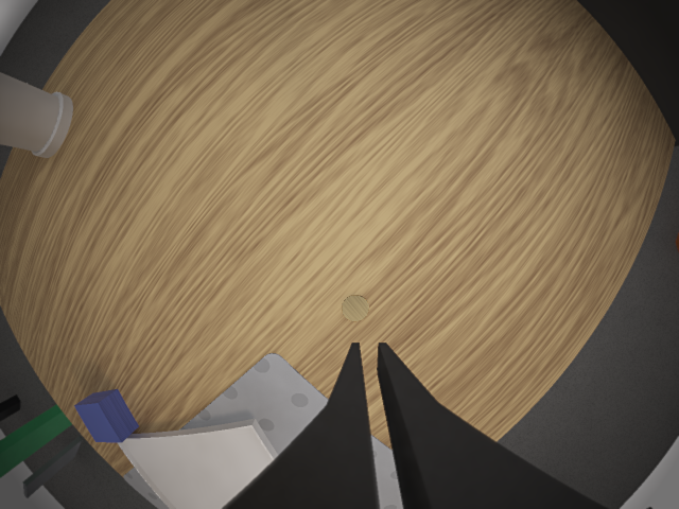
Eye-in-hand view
From the lens, the tray at (201, 462) is about 25 cm away.
The Euclidean distance from the coin at (354, 308) to the tray at (201, 462) measures 26 cm.
The camera's distance to the coin at (354, 308) comes out to 23 cm.
Measured point to point, the block at (106, 417) and the point at (563, 228) are 53 cm apart.
The distance between the lens and the block at (106, 417) is 21 cm.
Seen from the camera, the point at (552, 161) lies at a depth of 22 cm.
The image puts the point at (40, 189) at a depth of 23 cm.
The point at (245, 86) has a depth from the camera of 22 cm.
